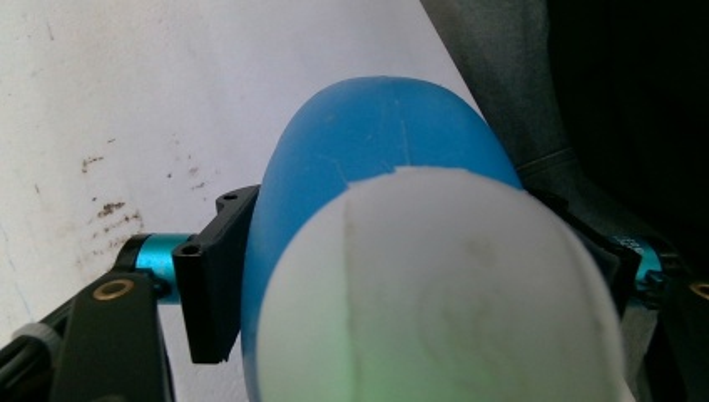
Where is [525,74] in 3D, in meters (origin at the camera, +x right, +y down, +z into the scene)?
(0.156, -0.115, 0.329)

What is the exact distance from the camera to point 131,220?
220mm

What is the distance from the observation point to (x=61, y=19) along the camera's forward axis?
24.2cm

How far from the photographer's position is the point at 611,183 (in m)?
0.285

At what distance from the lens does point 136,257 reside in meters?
0.085

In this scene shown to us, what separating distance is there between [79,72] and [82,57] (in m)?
0.011

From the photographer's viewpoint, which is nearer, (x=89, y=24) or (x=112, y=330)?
(x=112, y=330)

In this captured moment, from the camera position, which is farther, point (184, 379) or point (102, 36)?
point (102, 36)

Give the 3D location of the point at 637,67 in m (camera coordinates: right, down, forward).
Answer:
(0.204, -0.096, 0.259)

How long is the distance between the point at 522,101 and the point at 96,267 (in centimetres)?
35.5

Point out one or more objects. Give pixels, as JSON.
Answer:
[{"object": "bottle", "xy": [377, 143]}]

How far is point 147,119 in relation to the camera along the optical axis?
0.758 feet

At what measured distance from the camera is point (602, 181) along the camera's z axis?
0.957ft

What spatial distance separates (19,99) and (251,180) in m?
0.160

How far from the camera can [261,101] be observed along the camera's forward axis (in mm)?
235

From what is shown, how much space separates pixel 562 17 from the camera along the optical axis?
11.44 inches

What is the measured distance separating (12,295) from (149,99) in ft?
0.459

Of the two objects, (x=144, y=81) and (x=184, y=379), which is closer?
(x=184, y=379)
